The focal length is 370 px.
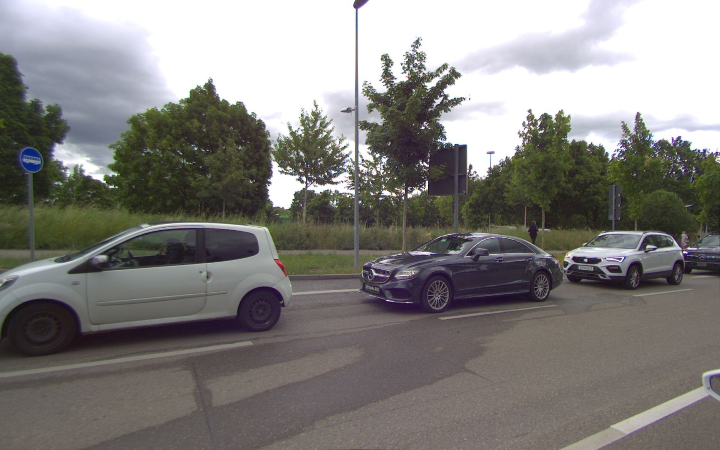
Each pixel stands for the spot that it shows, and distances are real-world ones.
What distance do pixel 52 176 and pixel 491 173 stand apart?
32.0 meters

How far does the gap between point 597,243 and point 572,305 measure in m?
4.88

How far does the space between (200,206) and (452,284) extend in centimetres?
1949

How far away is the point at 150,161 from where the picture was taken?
2032 centimetres

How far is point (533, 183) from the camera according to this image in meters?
17.4

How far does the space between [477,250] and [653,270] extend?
7.61 meters

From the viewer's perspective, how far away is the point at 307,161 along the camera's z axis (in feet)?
57.6

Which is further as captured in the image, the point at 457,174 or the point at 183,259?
the point at 457,174

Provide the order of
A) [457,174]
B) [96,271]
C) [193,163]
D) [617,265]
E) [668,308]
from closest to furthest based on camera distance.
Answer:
[96,271] → [668,308] → [617,265] → [457,174] → [193,163]

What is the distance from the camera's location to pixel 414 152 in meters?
12.6

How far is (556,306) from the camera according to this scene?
7.07 meters

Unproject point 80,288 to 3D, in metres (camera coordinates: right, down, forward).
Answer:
(-3.16, 0.65, 4.14)

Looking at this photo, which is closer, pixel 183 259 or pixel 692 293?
pixel 183 259

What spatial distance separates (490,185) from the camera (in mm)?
31368

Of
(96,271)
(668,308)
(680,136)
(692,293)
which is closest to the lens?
(96,271)

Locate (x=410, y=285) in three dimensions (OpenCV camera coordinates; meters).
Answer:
(0.81, 0.96, 6.32)

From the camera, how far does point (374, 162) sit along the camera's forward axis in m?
23.5

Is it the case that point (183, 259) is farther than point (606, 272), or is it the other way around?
point (606, 272)

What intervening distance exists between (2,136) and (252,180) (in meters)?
12.3

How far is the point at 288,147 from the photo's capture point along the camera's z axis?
18221 mm

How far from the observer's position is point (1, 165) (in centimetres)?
1868

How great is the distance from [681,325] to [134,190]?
22734mm

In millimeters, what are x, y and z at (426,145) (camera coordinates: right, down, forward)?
(2185, -2720, 12704)
